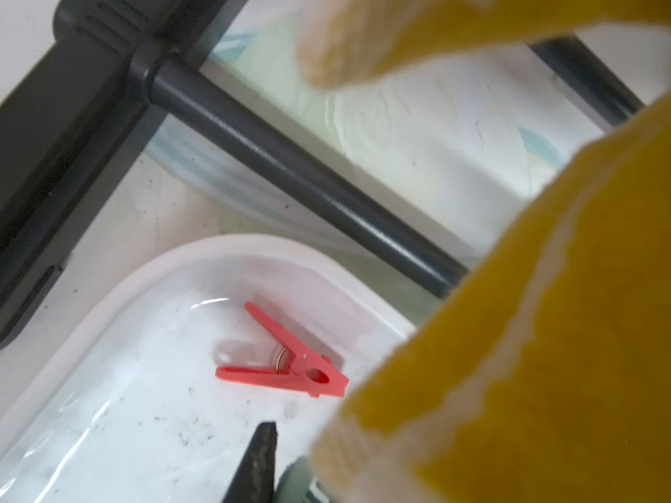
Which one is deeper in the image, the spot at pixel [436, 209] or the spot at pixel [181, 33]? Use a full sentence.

Of the spot at pixel [181, 33] and the spot at pixel [436, 209], the one sitting further away is the spot at pixel [436, 209].

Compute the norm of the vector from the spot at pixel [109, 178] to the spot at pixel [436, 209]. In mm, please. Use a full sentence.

The distance from the spot at pixel [109, 178] to the spot at pixel [436, 209] is 162 mm.

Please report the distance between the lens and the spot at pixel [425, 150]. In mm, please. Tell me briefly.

The depth of the spot at pixel [425, 150] is 212 mm.

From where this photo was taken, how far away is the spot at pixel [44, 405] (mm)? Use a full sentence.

Measured from the camera, the spot at pixel [44, 405] is 134 mm away.

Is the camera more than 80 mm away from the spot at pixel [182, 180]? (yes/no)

yes

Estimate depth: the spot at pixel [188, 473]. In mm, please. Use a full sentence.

The spot at pixel [188, 473] has a depth from the camera of 150 mm.

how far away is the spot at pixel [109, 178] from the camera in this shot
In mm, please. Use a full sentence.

The z-distance from the camera to the spot at pixel [109, 178] is 140 mm.

